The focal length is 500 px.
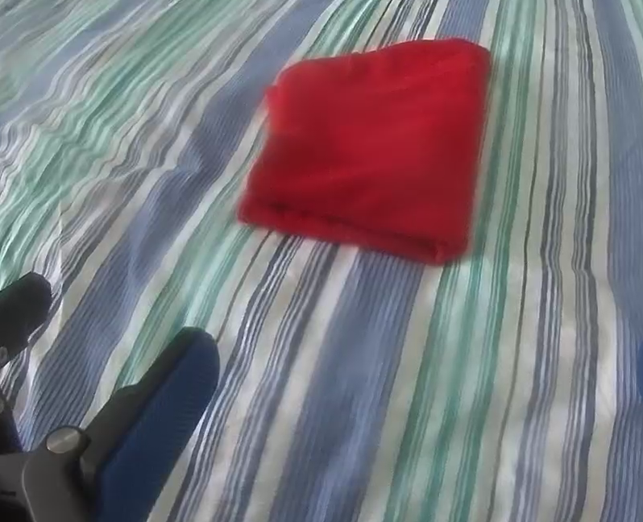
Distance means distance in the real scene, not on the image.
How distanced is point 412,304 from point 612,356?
0.148 metres

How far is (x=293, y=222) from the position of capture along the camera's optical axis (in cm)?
37.9

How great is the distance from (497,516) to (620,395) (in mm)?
117

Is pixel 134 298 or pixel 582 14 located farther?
pixel 582 14

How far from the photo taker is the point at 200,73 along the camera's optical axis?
0.514 m

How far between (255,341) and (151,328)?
8.1 centimetres

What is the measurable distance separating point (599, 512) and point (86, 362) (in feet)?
1.173

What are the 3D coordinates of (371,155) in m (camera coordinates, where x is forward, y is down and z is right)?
(0.377, -0.082, 0.038)

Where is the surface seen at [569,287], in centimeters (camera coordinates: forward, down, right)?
(33.5, 2.4, 18.1)

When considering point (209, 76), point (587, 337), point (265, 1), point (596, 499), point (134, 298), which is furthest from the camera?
point (265, 1)

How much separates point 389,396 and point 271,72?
1.182 ft

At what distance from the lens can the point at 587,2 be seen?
1.827ft

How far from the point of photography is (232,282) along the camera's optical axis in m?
0.366

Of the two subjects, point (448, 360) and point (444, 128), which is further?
point (444, 128)

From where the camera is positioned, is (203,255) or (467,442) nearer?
(467,442)

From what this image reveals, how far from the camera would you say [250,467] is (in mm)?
290

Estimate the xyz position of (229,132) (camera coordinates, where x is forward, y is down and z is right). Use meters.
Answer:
(0.461, -0.120, -0.091)

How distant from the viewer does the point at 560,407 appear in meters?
0.287

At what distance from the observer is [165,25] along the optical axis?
23.12 inches

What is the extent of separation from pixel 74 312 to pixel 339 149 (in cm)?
25.0

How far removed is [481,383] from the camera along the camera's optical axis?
0.999 feet

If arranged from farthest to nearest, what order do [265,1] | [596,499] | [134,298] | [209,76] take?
[265,1] → [209,76] → [134,298] → [596,499]

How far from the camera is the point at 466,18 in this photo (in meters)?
0.532
